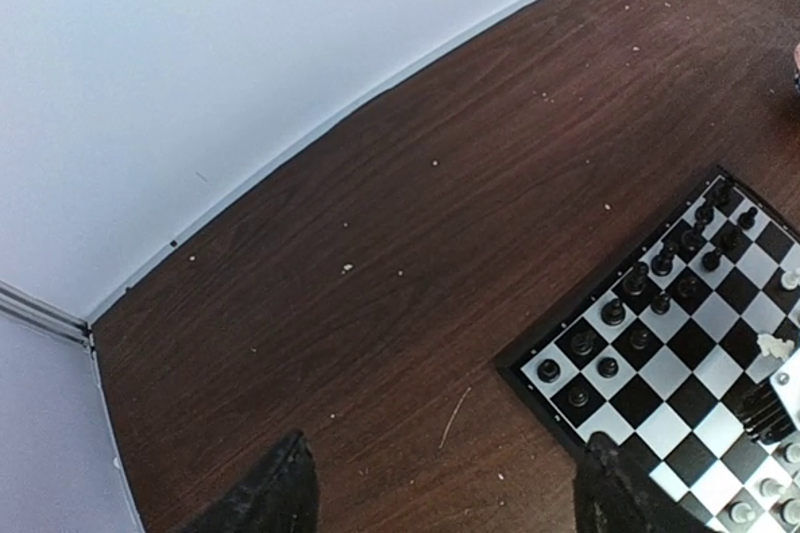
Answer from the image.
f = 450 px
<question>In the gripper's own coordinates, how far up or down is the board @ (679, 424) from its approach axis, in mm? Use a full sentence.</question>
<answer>The TCP, moving up or down in the end effector's frame to center on the board @ (679, 424), needs to go 167mm down.</answer>
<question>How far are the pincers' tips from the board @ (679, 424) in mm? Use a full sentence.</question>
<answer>From the fingertips, the distance to the board @ (679, 424) comes to 277mm.</answer>
